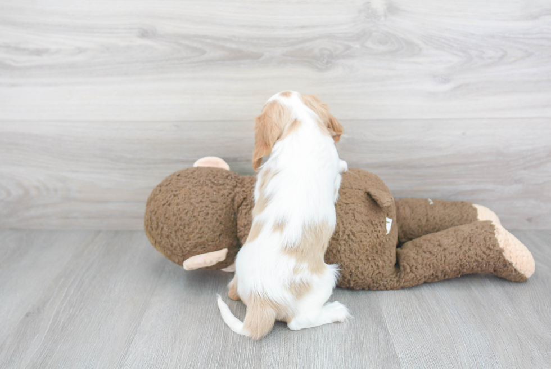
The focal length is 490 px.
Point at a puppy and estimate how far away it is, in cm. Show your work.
Location: (290, 219)
Edges: (267, 333), (302, 94)
Size in the image = sqrt((302 - 267)**2 + (333 - 94)**2) = 242 px
True size ~ 29.1 cm
Depth = focal length * true size / size in the image = 490 * 29.1 / 242 = 58.9 cm
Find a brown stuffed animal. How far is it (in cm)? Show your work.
Location: (358, 235)
Edges: (148, 207), (533, 258)
Size in the image = sqrt((533 - 148)**2 + (258 - 207)**2) = 388 px
True size ~ 53.1 cm
Depth = focal length * true size / size in the image = 490 * 53.1 / 388 = 67.1 cm
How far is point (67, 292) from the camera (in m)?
0.705
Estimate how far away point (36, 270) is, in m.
0.761
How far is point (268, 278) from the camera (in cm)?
58.2
